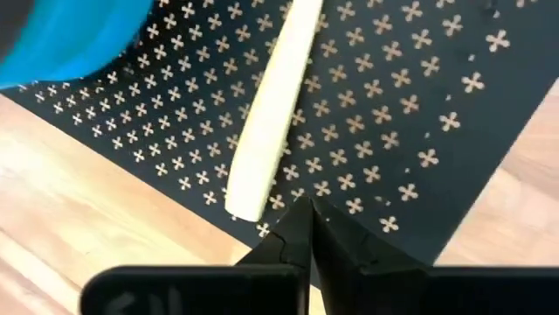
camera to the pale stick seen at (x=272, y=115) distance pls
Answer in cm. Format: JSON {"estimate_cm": 12.1}
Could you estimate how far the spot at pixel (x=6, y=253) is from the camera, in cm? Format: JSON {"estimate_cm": 42.1}
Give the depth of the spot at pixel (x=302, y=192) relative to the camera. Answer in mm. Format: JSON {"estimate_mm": 130}
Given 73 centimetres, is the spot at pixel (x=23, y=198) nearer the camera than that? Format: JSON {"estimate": true}
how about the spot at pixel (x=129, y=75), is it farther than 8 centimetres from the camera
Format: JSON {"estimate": true}
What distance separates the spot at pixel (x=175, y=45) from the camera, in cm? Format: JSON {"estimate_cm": 14.2}
